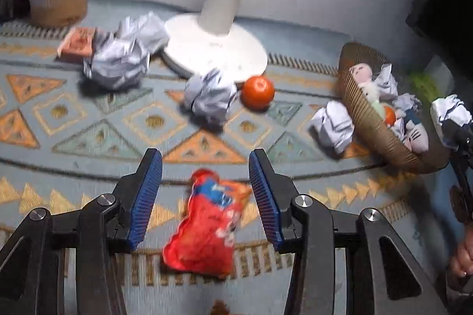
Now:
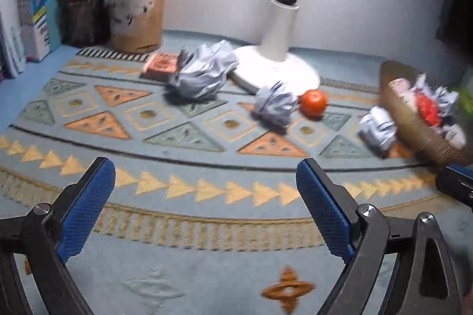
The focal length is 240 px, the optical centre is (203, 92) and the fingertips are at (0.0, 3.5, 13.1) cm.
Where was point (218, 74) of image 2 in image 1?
[140, 59]
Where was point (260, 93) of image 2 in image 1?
[191, 82]
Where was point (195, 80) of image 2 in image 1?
[110, 68]
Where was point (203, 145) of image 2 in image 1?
[119, 152]
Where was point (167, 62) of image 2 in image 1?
[85, 40]
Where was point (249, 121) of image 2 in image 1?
[177, 116]
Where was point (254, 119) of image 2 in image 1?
[183, 113]
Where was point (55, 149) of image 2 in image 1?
out of view
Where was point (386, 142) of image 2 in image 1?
[342, 144]
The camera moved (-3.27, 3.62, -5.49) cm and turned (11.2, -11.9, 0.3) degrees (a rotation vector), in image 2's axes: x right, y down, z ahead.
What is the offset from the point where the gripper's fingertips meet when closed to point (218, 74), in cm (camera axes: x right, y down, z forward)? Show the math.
In image 1: (140, 59)
Lens distortion: small
With the camera's turn undone = (140, 59) rotated by (-11.2, 11.9, -0.3) degrees = (192, 107)
Parallax in y = 107 - 74 = 33 px
Pixels from centre = 107 - 92 = 15 px
Depth = (focal length * move down - pixels from centre * move ahead) / parallax = (240 * 3.62 - 15 * (-5.49)) / 33 = (868.8 - (-82.35)) / 33 = 951.15 / 33 = 28.8 cm
Right of the camera = (x - centre x) * depth / focal length = (218 - 203) * 28.8 / 240 = 1.8 cm
Down from the camera = (y - centre y) * depth / focal length = (74 - 92) * 28.8 / 240 = -2.2 cm
Offset = (right, down, depth) - fingertips = (1.8, -2.2, 28.8) - (0.0, 3.5, 13.1) = (1.8, -5.7, 15.7) cm
Is that point where the fingertips would close? no
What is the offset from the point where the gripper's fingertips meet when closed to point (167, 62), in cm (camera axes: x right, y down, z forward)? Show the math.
In image 1: (85, 40)
Lens distortion: too large to triangulate
Depth by eye: about 35.0 cm
Right of the camera: about -5.2 cm
Down from the camera: about -4.6 cm
Offset = (right, down, depth) - fingertips = (-5.2, -4.6, 35.0) - (0.0, 3.5, 13.1) = (-5.2, -8.1, 21.9) cm
Is that point where the fingertips would close? no
